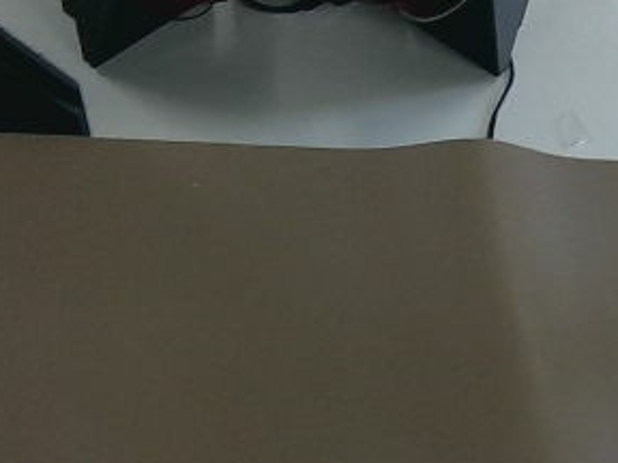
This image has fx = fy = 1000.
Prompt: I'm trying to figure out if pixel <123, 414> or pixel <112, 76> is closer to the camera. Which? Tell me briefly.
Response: It's pixel <123, 414>.

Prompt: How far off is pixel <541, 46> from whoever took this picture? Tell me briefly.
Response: Approximately 67.6cm.

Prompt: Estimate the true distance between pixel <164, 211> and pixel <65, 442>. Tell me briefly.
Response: Looks like 11.3cm.

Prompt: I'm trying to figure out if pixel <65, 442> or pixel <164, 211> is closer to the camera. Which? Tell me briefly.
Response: That would be pixel <65, 442>.

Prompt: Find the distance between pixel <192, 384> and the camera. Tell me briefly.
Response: About 40.7cm from the camera.

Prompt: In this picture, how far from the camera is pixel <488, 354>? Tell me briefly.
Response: Maybe 42.0cm.

